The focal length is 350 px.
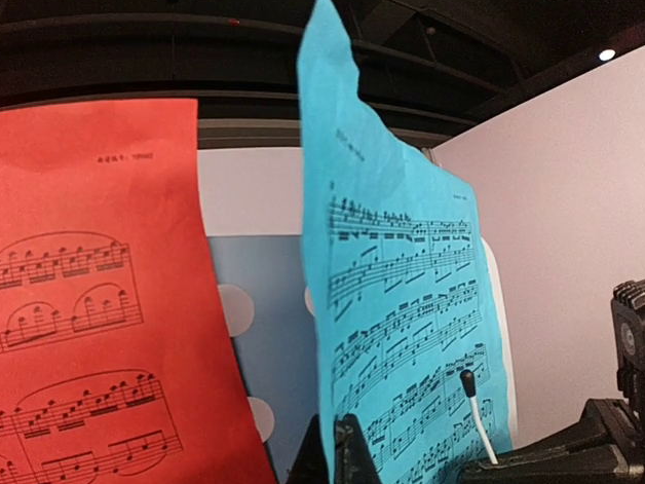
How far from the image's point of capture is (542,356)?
601 mm

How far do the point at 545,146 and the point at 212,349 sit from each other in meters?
0.675

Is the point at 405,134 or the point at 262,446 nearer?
the point at 262,446

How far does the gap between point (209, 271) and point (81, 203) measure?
50mm

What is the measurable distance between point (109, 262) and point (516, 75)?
11.897ft

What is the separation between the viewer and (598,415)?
0.418 ft

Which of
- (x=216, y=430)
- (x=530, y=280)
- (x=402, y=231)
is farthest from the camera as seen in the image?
(x=530, y=280)

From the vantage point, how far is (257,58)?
2.394 m

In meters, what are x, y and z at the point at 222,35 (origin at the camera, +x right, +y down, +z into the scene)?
(-0.752, -1.541, 2.205)

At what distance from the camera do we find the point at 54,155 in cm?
8.3

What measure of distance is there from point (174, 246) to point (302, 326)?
0.060 metres

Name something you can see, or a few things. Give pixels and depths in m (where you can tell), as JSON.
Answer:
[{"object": "paper", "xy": [405, 302]}, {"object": "red page", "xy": [96, 302], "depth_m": 0.090}]

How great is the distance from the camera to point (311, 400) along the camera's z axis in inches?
5.14

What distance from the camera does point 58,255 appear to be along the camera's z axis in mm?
84

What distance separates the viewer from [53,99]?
5.314ft

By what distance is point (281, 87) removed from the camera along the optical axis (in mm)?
2436

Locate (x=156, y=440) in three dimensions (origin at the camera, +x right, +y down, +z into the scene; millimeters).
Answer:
(-56, 65, 93)

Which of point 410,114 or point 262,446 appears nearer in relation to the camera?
point 262,446
